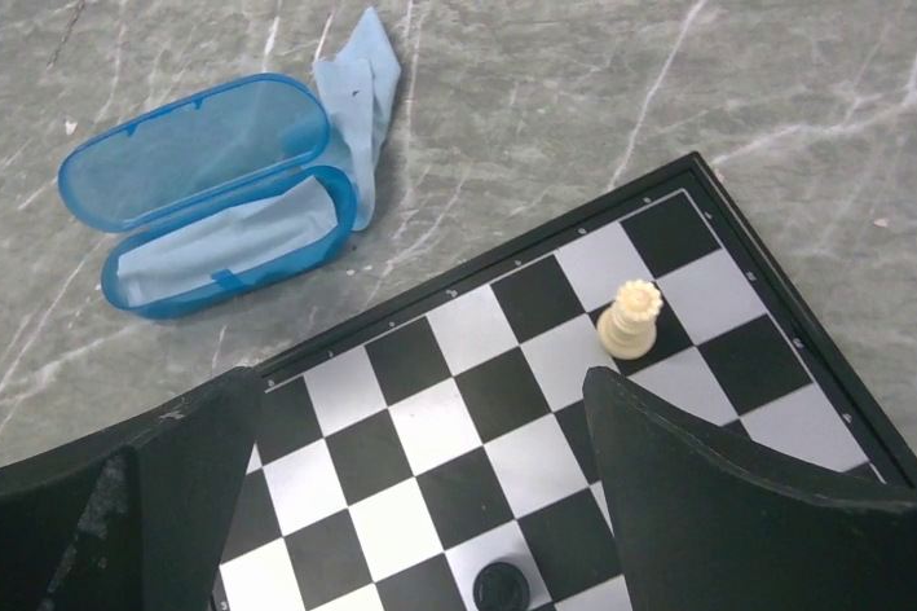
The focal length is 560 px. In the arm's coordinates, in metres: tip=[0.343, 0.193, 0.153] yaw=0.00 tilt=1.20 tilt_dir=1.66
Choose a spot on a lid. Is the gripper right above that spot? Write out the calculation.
Lid: at (245, 130)
Spot straight below the gripper: (487, 429)
Error right in the picture ≈ -0.130 m
Error up in the picture ≈ 0.168 m
Picture right, in the arm's axes = (cos(yaw), sin(yaw)) = (cos(0.00), sin(0.00)) = (1.000, 0.000)
Picture up, in the arm's axes = (-sin(yaw), cos(yaw)) = (0.000, 1.000)
Move = error right × picture right + error up × picture up = -0.130 × (1.000, 0.000) + 0.168 × (0.000, 1.000) = (-0.130, 0.168) m
Goal = tip + move = (0.343, 0.193) + (-0.130, 0.168) = (0.213, 0.361) m
Distance to move = √((-0.130)² + 0.168²) = 0.212 m
Lined up (within 0.02 m)? 0.212 ≥ 0.02, so no
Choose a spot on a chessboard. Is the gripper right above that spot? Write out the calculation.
Chessboard: at (423, 478)
Spot straight below the gripper: (487, 429)
Error right in the picture ≈ -0.031 m
Error up in the picture ≈ -0.021 m
Picture right, in the arm's axes = (cos(yaw), sin(yaw)) = (cos(0.00), sin(0.00)) = (1.000, 0.000)
Picture up, in the arm's axes = (-sin(yaw), cos(yaw)) = (0.000, 1.000)
Move = error right × picture right + error up × picture up = -0.031 × (1.000, 0.000) + (-0.021) × (0.000, 1.000) = (-0.031, -0.021) m
Goal = tip + move = (0.343, 0.193) + (-0.031, -0.021) = (0.312, 0.172) m
Distance to move = √((-0.031)² + (-0.021)²) = 0.037 m
Lined up (within 0.02 m)? 0.037 ≥ 0.02, so no
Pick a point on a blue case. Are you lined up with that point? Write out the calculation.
Blue case: at (217, 152)
Spot straight below the gripper: (487, 429)
Error right in the picture ≈ -0.152 m
Error up in the picture ≈ 0.162 m
Picture right, in the arm's axes = (cos(yaw), sin(yaw)) = (cos(0.00), sin(0.00)) = (1.000, 0.000)
Picture up, in the arm's axes = (-sin(yaw), cos(yaw)) = (0.000, 1.000)
Move = error right × picture right + error up × picture up = -0.152 × (1.000, 0.000) + 0.162 × (0.000, 1.000) = (-0.152, 0.162) m
Goal = tip + move = (0.343, 0.193) + (-0.152, 0.162) = (0.191, 0.355) m
Distance to move = √((-0.152)² + 0.162²) = 0.222 m
Lined up (within 0.02 m)? 0.222 ≥ 0.02, so no
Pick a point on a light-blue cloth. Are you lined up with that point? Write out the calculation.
Light-blue cloth: at (358, 77)
Spot straight below the gripper: (487, 429)
Error right in the picture ≈ -0.075 m
Error up in the picture ≈ 0.219 m
Picture right, in the arm's axes = (cos(yaw), sin(yaw)) = (cos(0.00), sin(0.00)) = (1.000, 0.000)
Picture up, in the arm's axes = (-sin(yaw), cos(yaw)) = (0.000, 1.000)
Move = error right × picture right + error up × picture up = -0.075 × (1.000, 0.000) + 0.219 × (0.000, 1.000) = (-0.075, 0.219) m
Goal = tip + move = (0.343, 0.193) + (-0.075, 0.219) = (0.268, 0.412) m
Distance to move = √((-0.075)² + 0.219²) = 0.231 m
Lined up (within 0.02 m)? 0.231 ≥ 0.02, so no
